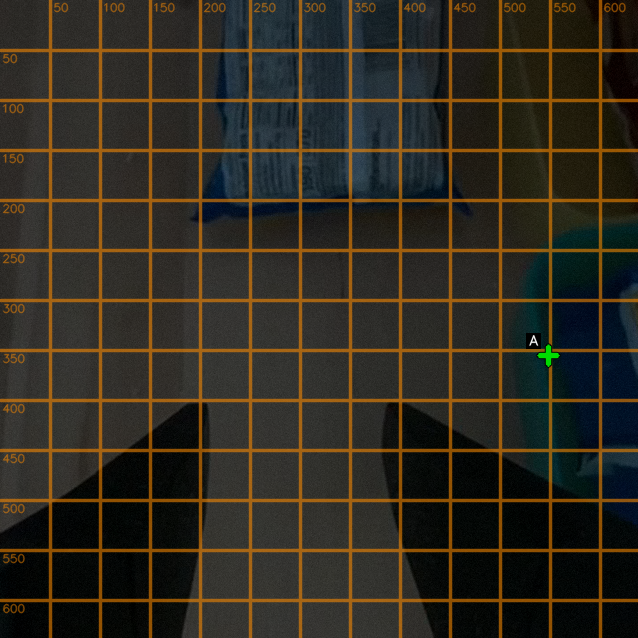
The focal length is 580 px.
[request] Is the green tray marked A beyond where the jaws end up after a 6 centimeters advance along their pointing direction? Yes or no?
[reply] yes
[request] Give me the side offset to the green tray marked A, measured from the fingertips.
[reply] 9.3 centimeters to the right
